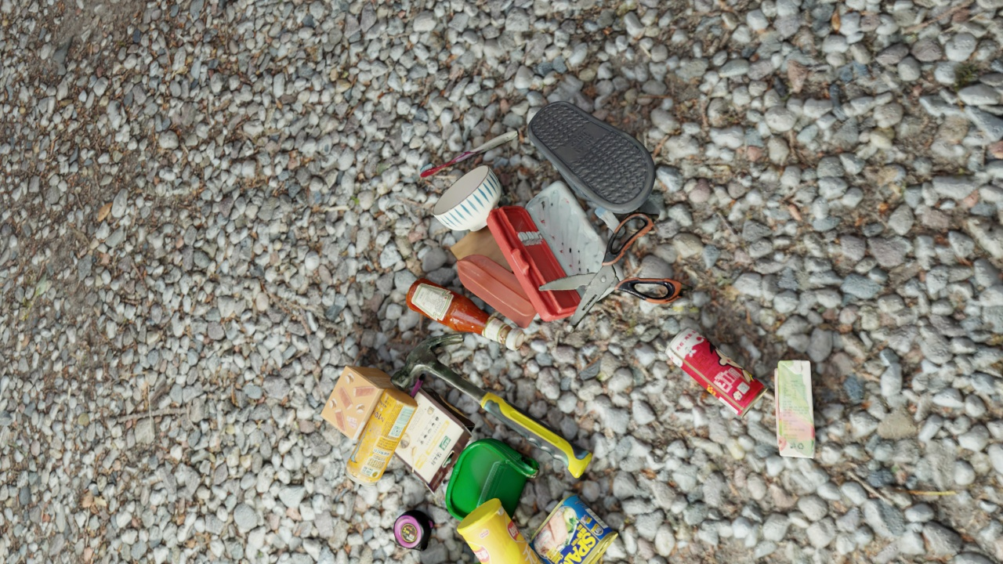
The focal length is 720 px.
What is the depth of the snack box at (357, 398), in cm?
116.7
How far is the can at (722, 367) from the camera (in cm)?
97.8
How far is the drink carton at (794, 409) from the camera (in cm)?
93.2
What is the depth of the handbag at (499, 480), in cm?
107.2
